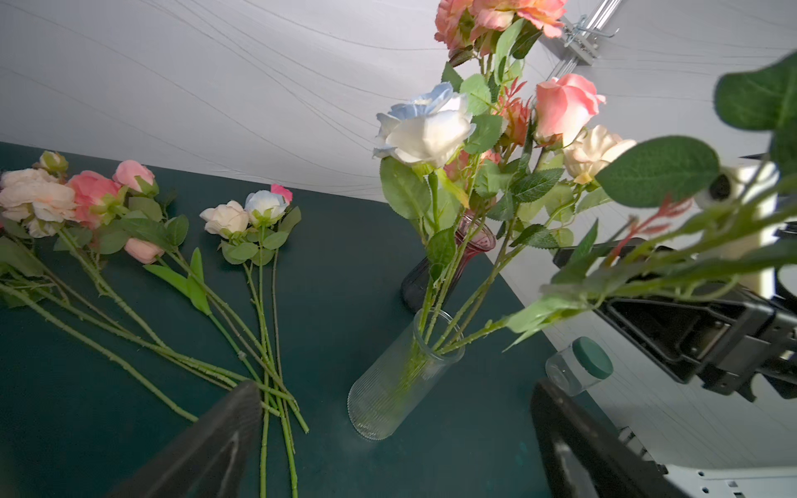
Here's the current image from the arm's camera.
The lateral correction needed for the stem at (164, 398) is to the left.
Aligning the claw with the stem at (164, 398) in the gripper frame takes 10.5 inches left and 8.3 inches down.
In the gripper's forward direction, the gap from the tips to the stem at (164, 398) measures 5.9 inches.
